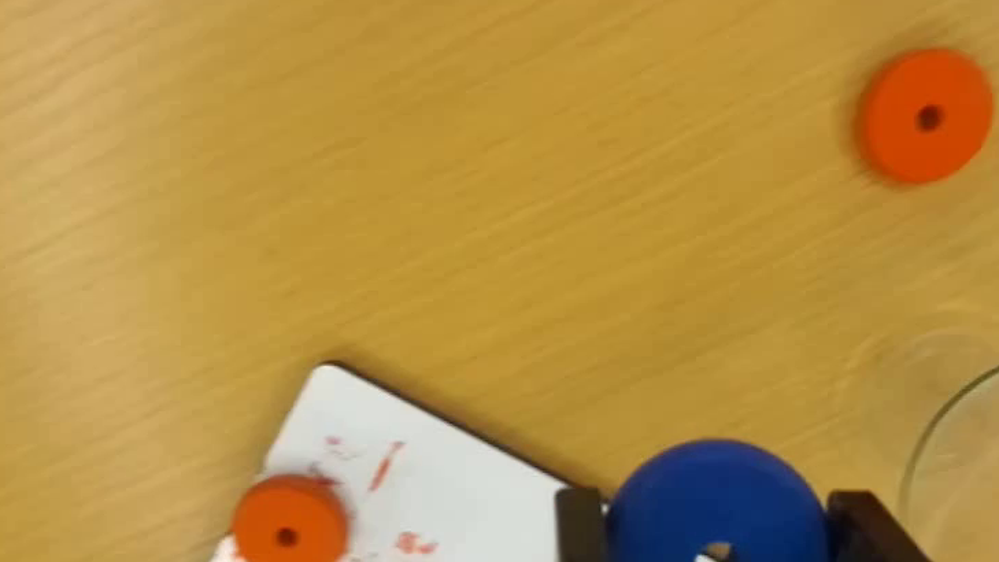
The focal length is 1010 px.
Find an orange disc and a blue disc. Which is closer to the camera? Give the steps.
Orange disc: pixel (931, 98), depth ≈ 28.2 cm
Blue disc: pixel (717, 536), depth ≈ 16.5 cm
Comparison: 16.5 < 28.2
Closer: blue disc
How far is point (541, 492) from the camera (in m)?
0.336
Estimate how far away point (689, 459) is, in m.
0.166
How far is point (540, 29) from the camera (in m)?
0.285
